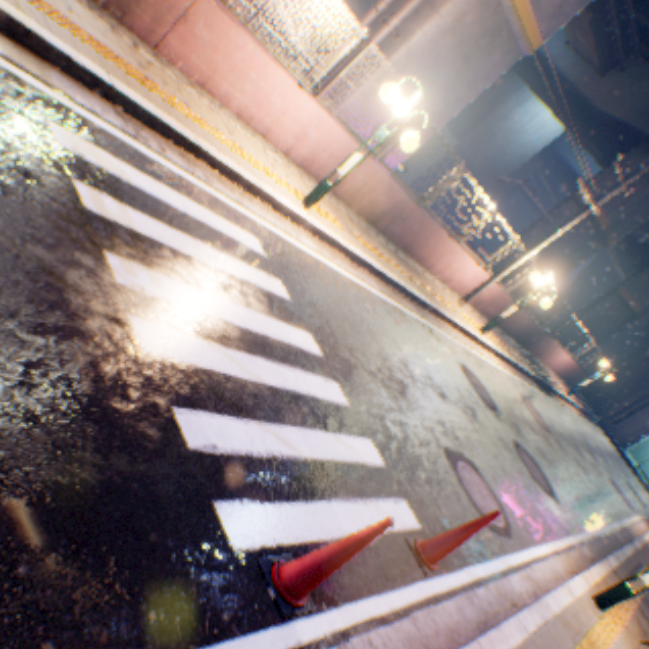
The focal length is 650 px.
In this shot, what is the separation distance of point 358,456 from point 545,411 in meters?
17.3

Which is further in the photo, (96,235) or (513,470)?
(513,470)

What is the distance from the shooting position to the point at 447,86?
15263 millimetres

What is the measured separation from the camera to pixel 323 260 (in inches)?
413

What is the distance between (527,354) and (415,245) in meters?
13.2

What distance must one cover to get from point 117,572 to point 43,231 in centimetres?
252

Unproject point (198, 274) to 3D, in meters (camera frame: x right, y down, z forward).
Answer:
(-1.20, -0.45, 6.13)

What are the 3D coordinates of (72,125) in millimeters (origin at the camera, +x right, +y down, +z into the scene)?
(-2314, -1784, 6000)

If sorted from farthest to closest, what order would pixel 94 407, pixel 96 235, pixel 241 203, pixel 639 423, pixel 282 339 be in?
pixel 639 423 → pixel 241 203 → pixel 282 339 → pixel 96 235 → pixel 94 407

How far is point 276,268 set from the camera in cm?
822

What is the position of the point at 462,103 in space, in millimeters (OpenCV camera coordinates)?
(3077, -4976, 15956)

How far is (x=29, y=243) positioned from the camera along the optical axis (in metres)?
4.20

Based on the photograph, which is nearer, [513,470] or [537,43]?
[513,470]

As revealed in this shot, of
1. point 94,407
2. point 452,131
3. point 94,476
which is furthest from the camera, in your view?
point 452,131

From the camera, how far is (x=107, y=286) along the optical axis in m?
4.64

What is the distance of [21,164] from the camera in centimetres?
479

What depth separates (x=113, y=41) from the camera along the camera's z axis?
800cm

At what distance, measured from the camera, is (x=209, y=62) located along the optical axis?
9.69m

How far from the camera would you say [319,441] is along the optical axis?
19.3ft

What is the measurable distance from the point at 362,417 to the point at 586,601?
15.7 ft

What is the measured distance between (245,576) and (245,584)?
59 millimetres

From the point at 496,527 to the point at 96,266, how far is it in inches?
254

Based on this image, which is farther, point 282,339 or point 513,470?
point 513,470
